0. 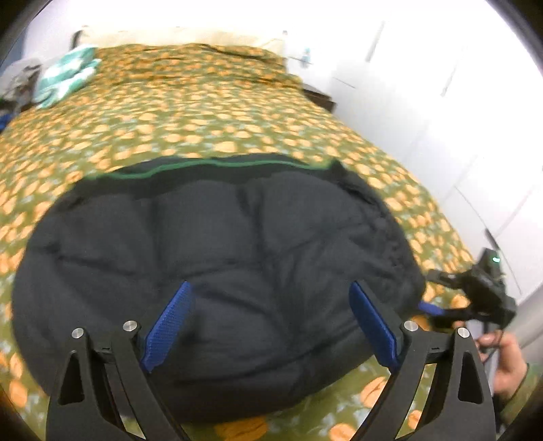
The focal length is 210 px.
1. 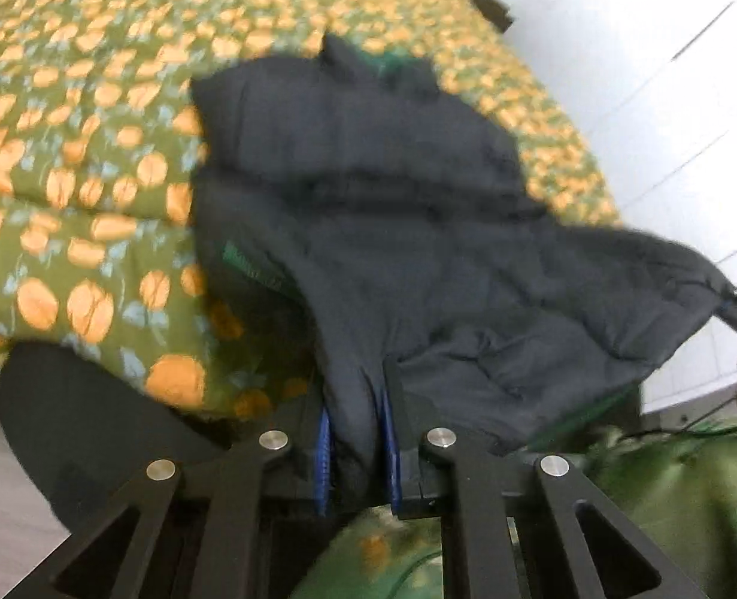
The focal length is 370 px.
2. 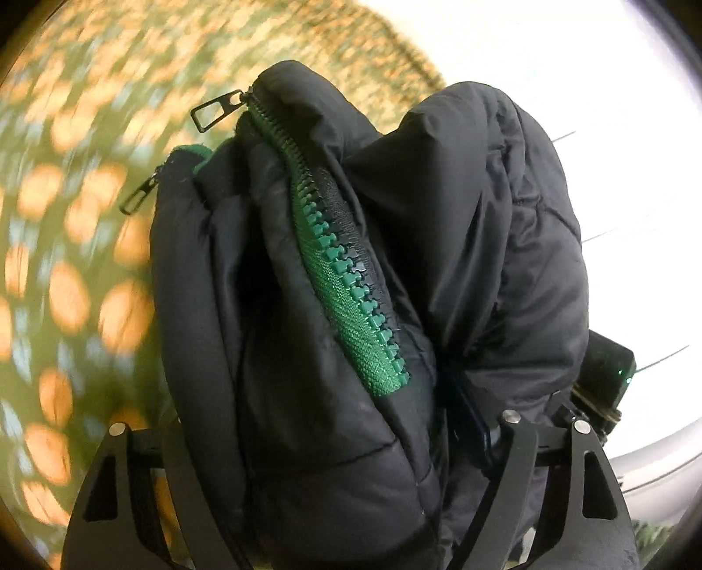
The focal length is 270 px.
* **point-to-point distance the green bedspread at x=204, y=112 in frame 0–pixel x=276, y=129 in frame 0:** 231 mm.
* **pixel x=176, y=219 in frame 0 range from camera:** 206 mm.
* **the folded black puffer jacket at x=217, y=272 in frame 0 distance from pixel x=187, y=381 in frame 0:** 98 mm.
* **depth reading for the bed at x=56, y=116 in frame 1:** 269 mm.
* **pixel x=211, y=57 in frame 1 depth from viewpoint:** 400 mm.
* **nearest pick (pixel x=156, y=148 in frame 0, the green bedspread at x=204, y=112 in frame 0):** Pixel x=156, y=148 in frame 0.
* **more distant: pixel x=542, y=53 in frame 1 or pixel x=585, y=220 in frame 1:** Pixel x=542, y=53 in frame 1.
